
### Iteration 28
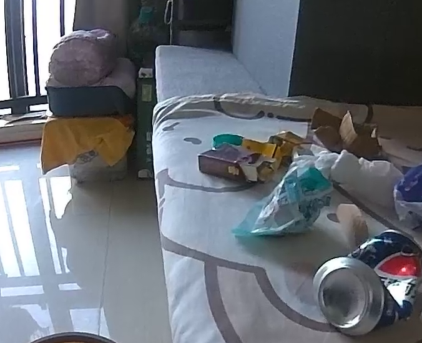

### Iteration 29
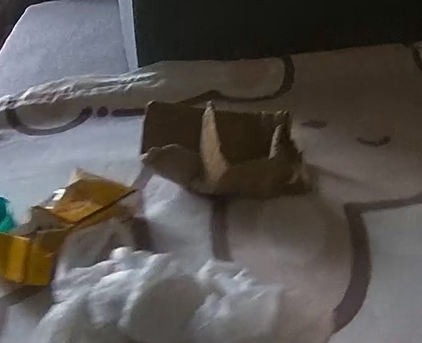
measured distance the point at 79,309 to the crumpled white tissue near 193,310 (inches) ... 2.5
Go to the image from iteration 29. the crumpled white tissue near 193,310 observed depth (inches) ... 7.7
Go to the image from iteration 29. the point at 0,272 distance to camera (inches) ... 10.2
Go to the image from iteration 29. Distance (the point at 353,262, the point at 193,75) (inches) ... 11.1
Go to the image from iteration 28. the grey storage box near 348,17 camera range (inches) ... 31.5
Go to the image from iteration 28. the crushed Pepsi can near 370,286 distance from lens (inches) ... 12.8
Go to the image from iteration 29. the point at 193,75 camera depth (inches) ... 19.0
